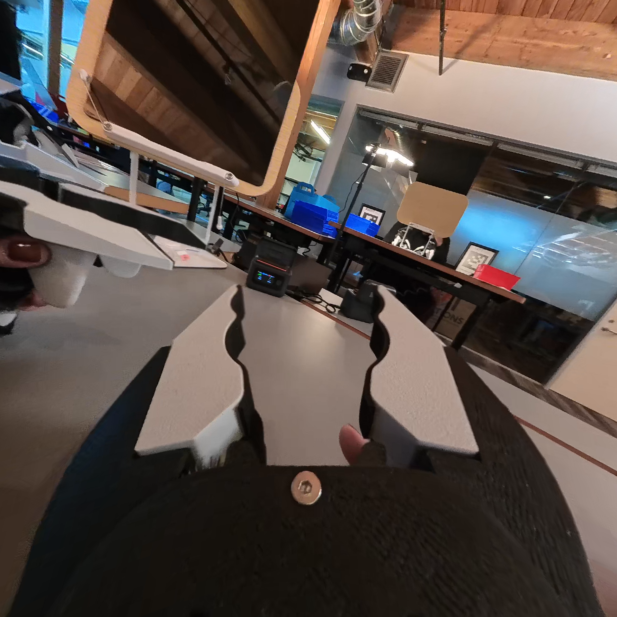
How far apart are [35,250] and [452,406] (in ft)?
0.659

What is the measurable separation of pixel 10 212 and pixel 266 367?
212mm

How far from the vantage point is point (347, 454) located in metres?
0.181

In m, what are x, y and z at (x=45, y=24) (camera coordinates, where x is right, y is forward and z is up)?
(-3.755, 3.696, 4.058)

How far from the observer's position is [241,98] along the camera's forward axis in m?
0.454

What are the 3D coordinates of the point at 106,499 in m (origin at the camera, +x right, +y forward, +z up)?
(-0.041, 0.052, -0.038)

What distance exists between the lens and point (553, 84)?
8.941 feet

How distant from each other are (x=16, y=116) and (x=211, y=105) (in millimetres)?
471

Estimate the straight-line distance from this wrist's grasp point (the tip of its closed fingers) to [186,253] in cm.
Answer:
40.5

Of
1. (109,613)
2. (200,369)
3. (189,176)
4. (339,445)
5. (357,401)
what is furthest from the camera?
(189,176)

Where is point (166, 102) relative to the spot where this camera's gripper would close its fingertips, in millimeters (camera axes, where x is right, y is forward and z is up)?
(-236, 276, 329)

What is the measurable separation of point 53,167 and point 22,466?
41.8cm

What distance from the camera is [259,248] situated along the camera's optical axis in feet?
1.645

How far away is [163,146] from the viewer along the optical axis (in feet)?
1.390

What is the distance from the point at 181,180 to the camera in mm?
2354

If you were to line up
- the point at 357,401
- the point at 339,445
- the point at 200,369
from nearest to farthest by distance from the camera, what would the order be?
the point at 200,369 < the point at 339,445 < the point at 357,401

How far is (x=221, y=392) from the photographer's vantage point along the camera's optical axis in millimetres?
74

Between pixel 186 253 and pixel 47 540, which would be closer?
pixel 47 540

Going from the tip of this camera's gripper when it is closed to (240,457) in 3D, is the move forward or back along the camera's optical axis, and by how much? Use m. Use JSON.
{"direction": "back", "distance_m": 0.095}

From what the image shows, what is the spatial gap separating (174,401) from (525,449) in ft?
0.290

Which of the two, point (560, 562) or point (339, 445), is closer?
point (560, 562)

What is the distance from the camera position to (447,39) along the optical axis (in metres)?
2.971

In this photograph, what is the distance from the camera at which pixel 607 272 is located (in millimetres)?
2840

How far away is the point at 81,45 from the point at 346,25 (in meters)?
3.343

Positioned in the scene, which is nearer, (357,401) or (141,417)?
(141,417)

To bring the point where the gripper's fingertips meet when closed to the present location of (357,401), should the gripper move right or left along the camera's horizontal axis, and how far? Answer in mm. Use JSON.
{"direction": "right", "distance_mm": 53}

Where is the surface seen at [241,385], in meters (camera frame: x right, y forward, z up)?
(-0.020, 0.076, -0.023)
